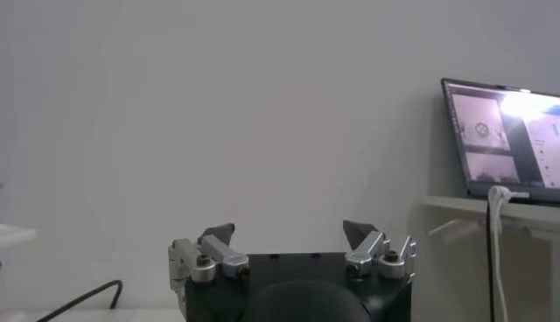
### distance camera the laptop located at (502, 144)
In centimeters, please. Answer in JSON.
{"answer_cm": 61.4}

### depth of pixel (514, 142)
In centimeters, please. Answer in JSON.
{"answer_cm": 62.2}

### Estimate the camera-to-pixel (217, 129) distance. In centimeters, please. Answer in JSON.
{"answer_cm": 54.8}

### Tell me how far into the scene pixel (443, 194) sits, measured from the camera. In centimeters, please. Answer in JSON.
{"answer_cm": 63.4}

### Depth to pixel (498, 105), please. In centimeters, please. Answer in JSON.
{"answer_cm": 63.9}

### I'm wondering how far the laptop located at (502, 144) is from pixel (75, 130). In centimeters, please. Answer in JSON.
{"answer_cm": 84.3}

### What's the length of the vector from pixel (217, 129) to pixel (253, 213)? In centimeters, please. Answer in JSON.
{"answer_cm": 17.6}

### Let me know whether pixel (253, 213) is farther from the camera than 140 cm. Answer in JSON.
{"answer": false}

